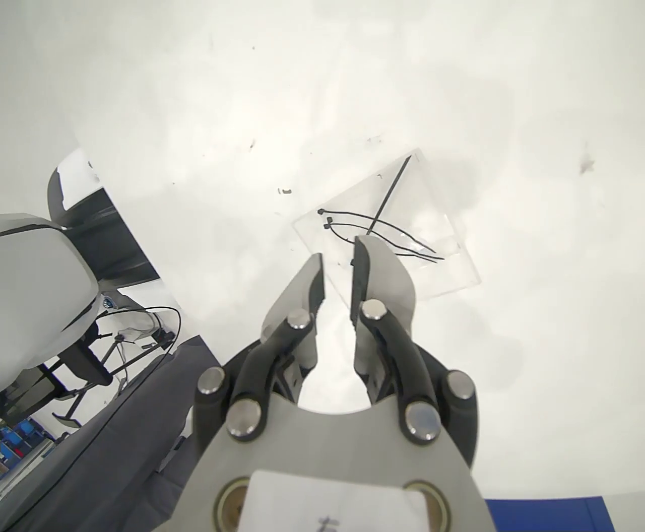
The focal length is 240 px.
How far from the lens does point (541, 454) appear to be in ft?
0.81

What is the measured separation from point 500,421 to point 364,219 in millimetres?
254

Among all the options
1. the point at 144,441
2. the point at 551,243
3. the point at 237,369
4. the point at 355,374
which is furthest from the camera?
the point at 144,441

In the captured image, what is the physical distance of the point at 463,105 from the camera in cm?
13.7

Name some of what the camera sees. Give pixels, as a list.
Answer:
- clear square sheet [443, 262]

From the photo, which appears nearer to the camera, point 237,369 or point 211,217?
point 237,369

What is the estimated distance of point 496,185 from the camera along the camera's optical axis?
151 millimetres

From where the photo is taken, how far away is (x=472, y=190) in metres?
0.16

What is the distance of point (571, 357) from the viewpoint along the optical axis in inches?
7.40

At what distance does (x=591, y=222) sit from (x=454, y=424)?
0.17 m

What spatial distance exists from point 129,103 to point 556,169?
32.1cm

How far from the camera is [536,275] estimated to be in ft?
0.55

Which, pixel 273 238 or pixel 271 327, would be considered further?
pixel 273 238

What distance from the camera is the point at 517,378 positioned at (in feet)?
0.69

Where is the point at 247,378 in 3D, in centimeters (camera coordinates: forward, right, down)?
(6.7, -2.4, 3.5)

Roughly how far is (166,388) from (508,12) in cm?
93.2

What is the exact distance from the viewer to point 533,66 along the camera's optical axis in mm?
121

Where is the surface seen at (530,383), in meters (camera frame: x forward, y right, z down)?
(0.209, 0.178, 0.114)
